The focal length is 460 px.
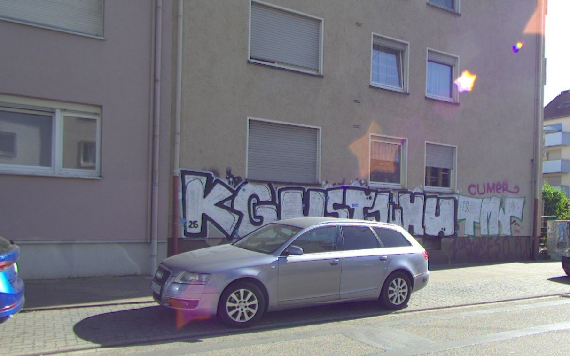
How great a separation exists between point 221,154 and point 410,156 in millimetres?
5917

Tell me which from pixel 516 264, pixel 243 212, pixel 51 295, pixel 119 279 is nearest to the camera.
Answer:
pixel 51 295

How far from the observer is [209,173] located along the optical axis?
1080cm

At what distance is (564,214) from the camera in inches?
707

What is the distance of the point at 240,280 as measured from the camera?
6411mm

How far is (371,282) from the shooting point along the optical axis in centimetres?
742

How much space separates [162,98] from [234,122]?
1.73m

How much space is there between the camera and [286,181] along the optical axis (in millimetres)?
11781

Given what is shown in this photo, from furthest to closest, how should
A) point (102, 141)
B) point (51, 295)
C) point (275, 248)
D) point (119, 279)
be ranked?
1. point (102, 141)
2. point (119, 279)
3. point (51, 295)
4. point (275, 248)

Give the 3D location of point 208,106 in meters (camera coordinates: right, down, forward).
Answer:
(-1.75, -1.56, 10.90)

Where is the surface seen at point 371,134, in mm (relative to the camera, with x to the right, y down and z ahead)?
(2484, -1184, 13232)

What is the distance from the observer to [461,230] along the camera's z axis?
1468 cm

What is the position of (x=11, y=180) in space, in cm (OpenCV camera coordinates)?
(-513, 6, 899)

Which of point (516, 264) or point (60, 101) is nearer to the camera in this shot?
point (60, 101)

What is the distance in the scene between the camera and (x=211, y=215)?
10.8 m

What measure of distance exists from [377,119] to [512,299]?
251 inches

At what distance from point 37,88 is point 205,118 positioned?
333cm

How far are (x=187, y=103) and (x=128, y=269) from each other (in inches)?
147

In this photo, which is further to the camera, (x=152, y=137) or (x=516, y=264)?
(x=516, y=264)

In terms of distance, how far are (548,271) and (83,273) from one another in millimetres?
11832

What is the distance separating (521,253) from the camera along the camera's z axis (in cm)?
1610

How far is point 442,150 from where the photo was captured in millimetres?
14532
